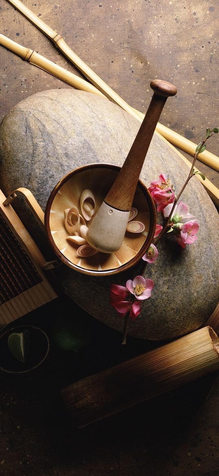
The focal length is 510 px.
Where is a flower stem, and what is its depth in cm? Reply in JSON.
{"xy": [181, 192], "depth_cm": 56.6}
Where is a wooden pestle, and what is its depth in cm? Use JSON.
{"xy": [127, 179], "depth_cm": 51.1}
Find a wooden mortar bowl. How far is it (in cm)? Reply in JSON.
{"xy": [100, 191], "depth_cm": 56.2}
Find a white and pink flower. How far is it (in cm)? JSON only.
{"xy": [177, 212], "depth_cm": 57.1}
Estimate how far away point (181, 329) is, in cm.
61.0
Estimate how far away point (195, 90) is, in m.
0.76
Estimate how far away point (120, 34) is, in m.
0.76
